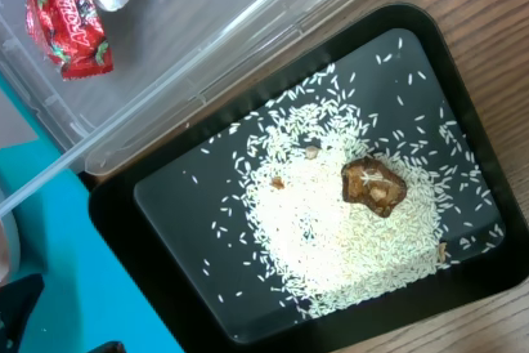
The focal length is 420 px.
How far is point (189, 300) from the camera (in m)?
0.353
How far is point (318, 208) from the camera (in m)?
0.310
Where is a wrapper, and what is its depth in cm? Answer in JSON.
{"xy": [66, 30], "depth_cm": 24.8}
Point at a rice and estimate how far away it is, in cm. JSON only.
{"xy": [331, 228], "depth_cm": 31.3}
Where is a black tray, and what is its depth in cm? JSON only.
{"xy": [493, 278], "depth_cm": 28.6}
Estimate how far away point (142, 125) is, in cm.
31.3
